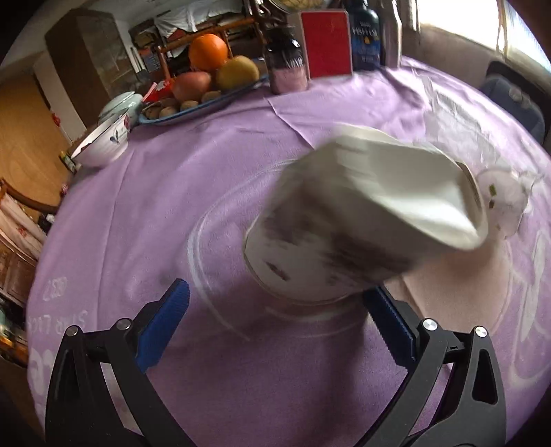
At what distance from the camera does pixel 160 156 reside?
0.801ft

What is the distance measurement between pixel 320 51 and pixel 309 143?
24.9cm

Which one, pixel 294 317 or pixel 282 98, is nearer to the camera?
pixel 294 317

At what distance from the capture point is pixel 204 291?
0.124 metres

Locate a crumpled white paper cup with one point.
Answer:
[362, 220]

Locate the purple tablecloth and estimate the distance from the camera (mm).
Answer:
[172,213], 172 mm

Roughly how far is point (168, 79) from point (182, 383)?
0.559 metres

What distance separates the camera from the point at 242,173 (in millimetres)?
186

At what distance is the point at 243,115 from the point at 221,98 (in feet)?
0.242

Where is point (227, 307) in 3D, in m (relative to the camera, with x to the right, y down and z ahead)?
(-0.029, 0.052, 0.117)

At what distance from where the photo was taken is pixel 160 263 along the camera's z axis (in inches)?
5.60

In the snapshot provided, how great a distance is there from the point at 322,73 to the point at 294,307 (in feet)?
1.298

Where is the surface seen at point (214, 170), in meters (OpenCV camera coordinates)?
(-0.061, -0.049, 0.198)

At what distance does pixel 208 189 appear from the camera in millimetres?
181

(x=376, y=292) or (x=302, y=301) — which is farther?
(x=302, y=301)

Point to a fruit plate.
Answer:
(197, 109)

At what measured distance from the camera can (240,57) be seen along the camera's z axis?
286 millimetres

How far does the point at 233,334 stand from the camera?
0.348ft

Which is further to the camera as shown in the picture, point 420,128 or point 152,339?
point 420,128

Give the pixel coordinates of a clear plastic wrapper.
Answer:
(503,193)

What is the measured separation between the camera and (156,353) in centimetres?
6.5
